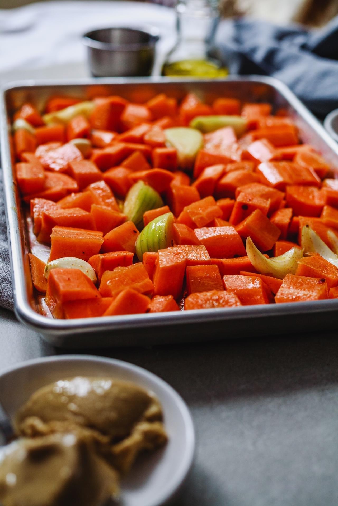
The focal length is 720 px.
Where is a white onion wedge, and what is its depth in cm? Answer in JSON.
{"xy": [273, 263], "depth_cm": 44.8}
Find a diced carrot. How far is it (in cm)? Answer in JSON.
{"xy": [286, 174], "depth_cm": 51.2}
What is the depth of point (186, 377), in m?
0.40
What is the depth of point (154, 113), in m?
0.60
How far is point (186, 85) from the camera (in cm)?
62.1
